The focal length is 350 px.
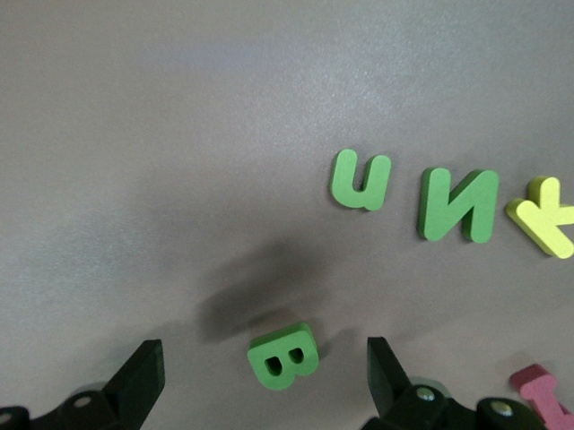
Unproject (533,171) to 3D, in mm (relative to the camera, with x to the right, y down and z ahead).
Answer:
(99, -18, 139)

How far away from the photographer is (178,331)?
0.151m

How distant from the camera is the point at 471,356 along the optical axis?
0.153 m

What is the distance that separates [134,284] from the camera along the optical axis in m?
0.148

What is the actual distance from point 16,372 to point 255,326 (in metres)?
0.108

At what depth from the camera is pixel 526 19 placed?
13.1 cm

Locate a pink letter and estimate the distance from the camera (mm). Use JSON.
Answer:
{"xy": [543, 394], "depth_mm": 150}

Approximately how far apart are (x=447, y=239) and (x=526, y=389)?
7.6 centimetres

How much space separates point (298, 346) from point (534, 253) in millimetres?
107

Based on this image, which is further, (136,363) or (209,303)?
(209,303)

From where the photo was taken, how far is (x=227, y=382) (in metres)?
0.156

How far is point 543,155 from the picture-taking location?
0.454ft

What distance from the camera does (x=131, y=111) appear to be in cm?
13.5

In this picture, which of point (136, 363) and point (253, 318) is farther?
point (253, 318)

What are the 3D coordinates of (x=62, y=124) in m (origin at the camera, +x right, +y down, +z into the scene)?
(-0.090, -0.036, 0.136)

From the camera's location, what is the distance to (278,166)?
0.457 feet
